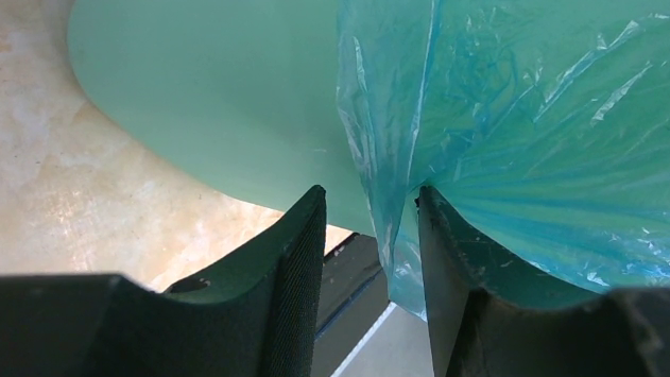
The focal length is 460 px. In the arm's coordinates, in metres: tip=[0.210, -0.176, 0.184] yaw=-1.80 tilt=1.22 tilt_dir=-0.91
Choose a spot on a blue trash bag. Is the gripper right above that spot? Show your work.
Blue trash bag: pixel (545, 0)
Spot straight below the gripper: (372, 197)
Error right in the image: about 0.007 m
Error up in the image: about 0.058 m
Image right, in the arm's axes = (cos(yaw), sin(yaw)) = (cos(-1.80), sin(-1.80)) = (-0.227, -0.974)
Image up, in the arm's axes = (-sin(yaw), cos(yaw)) = (0.974, -0.227)
Move = error right * image right + error up * image up = 0.007 * (-0.227, -0.974) + 0.058 * (0.974, -0.227) = (0.055, -0.020) m
New position = tip + move = (0.210, -0.176) + (0.055, -0.020) = (0.265, -0.196) m
Distance to move = sqrt(0.055^2 + (-0.020)^2) = 0.059 m
Lined up (within 0.02 m)? 0.059 >= 0.02, so no
